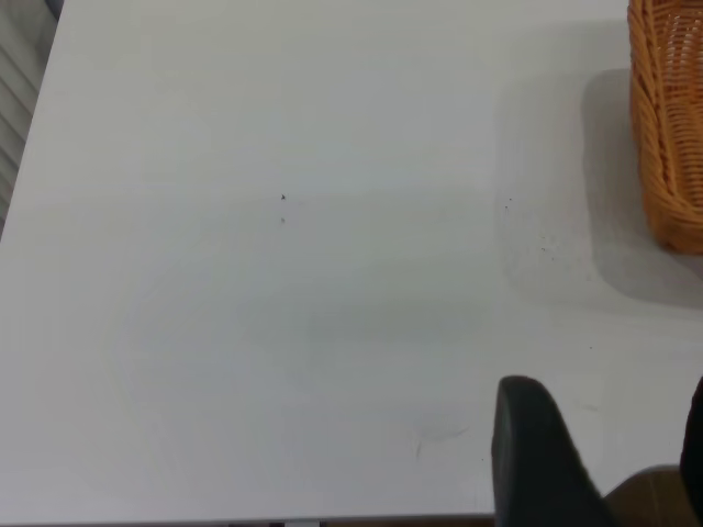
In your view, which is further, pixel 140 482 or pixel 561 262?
pixel 561 262

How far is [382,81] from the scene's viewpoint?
1.829 ft

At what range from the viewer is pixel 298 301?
0.473 metres

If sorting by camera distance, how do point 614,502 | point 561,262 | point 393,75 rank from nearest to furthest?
point 614,502, point 561,262, point 393,75

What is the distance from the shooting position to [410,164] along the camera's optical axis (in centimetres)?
51.9

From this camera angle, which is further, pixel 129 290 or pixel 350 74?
pixel 350 74

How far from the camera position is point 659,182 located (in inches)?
15.08

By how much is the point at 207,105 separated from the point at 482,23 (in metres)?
0.244

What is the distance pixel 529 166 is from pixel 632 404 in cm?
18.9

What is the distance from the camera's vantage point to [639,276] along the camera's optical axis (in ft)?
1.520

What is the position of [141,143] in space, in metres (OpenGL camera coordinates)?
(-0.176, 0.104, -0.546)

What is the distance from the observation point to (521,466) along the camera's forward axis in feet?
0.303

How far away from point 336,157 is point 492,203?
0.126 m

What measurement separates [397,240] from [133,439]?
22.3cm

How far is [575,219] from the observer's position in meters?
0.487

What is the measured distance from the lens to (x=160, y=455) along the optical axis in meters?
0.432

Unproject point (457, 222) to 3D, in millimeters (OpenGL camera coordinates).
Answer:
(72, 36, -492)

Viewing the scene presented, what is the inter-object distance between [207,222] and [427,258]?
0.553 feet

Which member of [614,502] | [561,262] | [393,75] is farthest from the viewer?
[393,75]

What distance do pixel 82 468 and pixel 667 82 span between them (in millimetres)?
487

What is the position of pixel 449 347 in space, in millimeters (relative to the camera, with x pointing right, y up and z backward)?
(61, -51, -449)

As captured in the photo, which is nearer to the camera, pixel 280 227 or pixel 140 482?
pixel 140 482

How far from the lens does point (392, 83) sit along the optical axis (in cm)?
55.6
